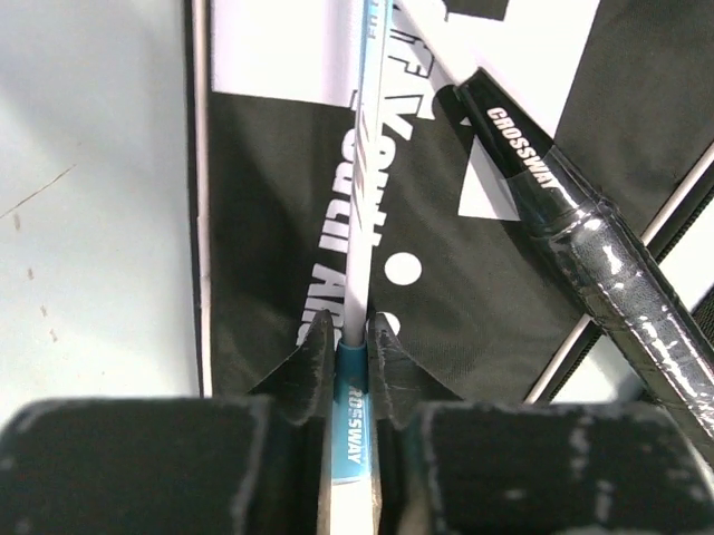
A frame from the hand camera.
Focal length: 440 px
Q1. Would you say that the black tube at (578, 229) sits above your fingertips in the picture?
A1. yes

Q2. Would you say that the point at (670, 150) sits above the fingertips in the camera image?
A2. yes

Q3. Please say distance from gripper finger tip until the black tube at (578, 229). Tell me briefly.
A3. approx 7.5 cm

